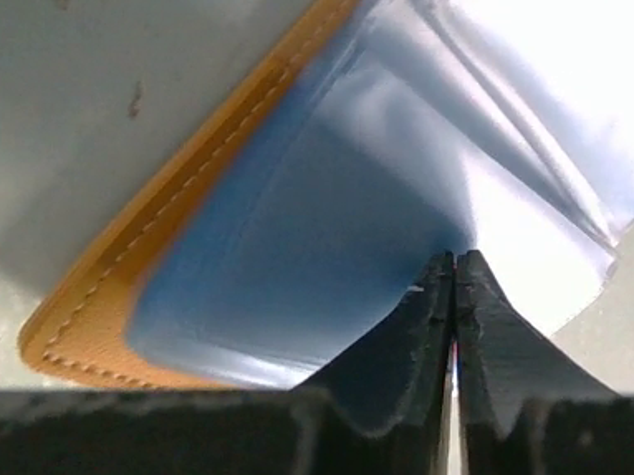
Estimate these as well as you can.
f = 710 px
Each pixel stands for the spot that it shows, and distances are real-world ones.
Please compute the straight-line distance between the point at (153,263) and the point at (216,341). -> 0.02 m
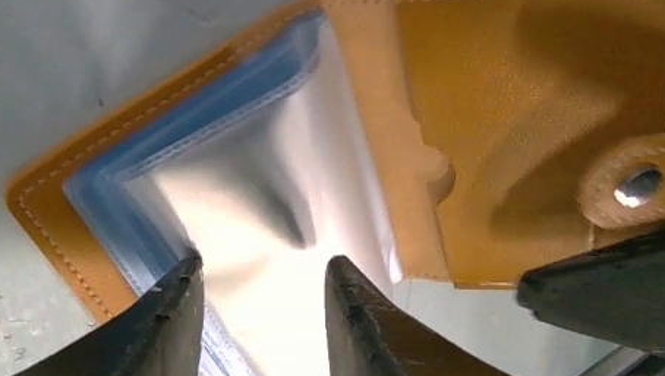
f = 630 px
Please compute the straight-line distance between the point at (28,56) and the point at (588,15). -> 0.11 m
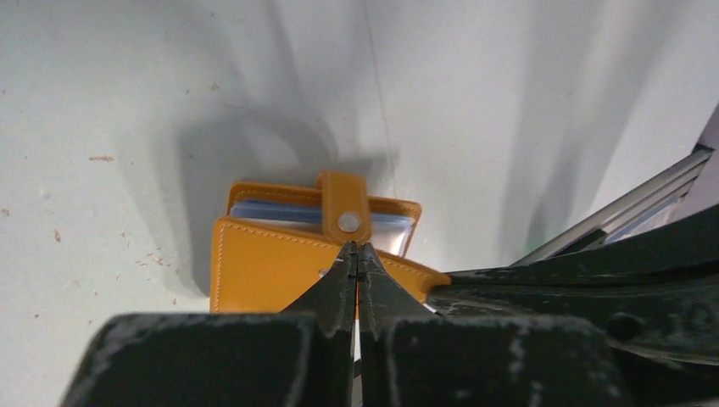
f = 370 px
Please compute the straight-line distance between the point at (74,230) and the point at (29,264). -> 0.02 m
